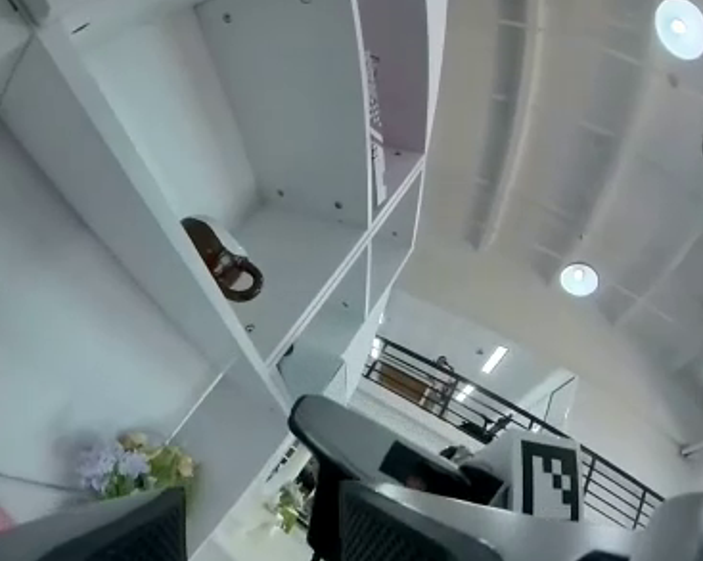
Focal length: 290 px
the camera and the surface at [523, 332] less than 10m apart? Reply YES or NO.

YES.

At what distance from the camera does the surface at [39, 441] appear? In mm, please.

245mm or so.

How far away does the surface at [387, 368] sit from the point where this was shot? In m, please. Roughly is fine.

The surface at [387, 368] sits about 5.50m away.

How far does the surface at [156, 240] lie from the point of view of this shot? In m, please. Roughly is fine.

The depth is 0.21m.

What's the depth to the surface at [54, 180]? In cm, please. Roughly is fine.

23cm.

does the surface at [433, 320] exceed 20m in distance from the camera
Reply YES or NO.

NO.

